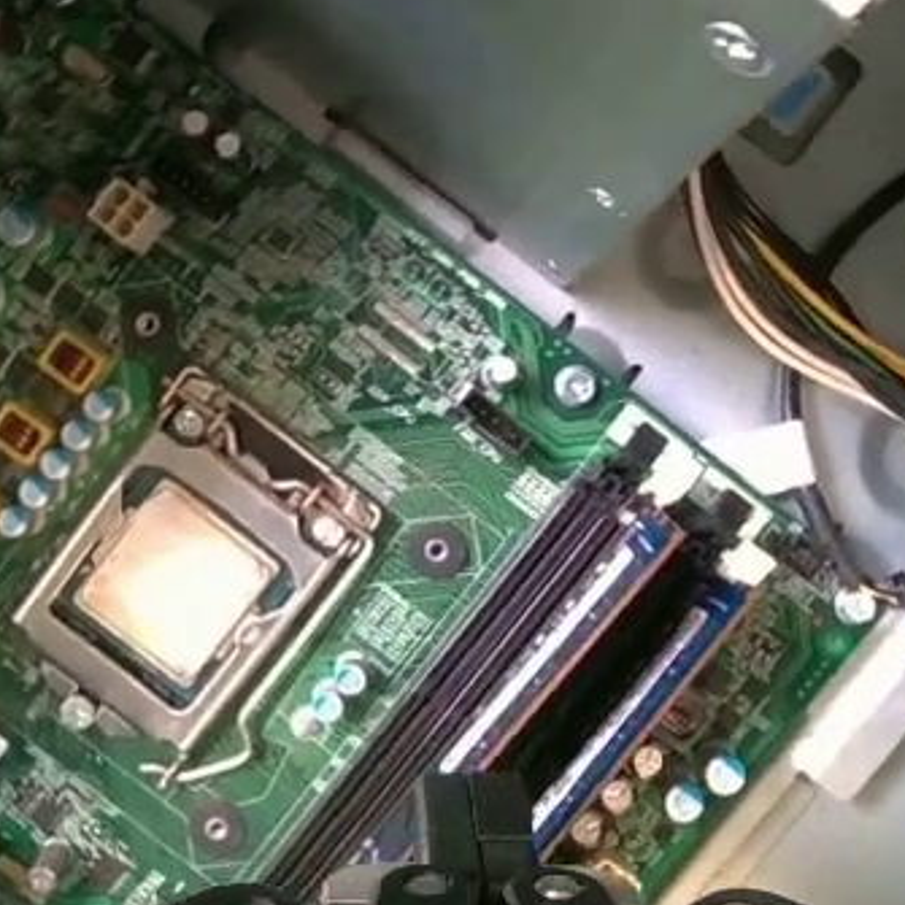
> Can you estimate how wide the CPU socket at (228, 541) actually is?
The CPU socket at (228, 541) measures 0.050 metres across.
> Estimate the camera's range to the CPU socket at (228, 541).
The distance from the camera to the CPU socket at (228, 541) is 0.215 metres.
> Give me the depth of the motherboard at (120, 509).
Seen from the camera, the motherboard at (120, 509) lies at a depth of 0.217 metres.
